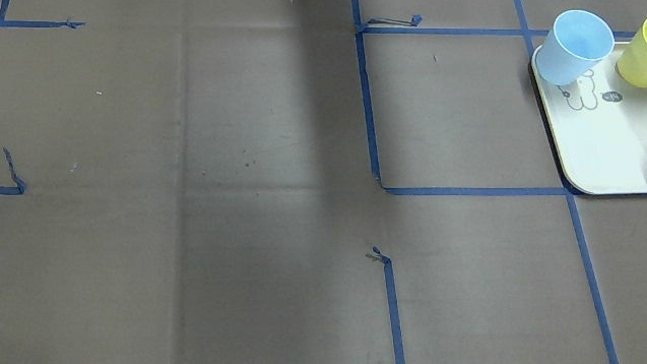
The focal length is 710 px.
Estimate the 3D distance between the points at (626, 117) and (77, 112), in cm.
71.8
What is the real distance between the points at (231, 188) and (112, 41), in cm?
26.4
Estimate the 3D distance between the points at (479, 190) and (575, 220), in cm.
11.8
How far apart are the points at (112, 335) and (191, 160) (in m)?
0.222
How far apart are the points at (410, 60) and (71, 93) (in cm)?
45.4
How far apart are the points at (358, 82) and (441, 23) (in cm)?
16.1
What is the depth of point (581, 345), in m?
0.785
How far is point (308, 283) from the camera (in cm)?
80.6
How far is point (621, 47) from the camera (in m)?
0.956
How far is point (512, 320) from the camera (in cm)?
79.7
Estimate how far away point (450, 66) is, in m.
0.958
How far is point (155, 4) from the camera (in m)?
0.990
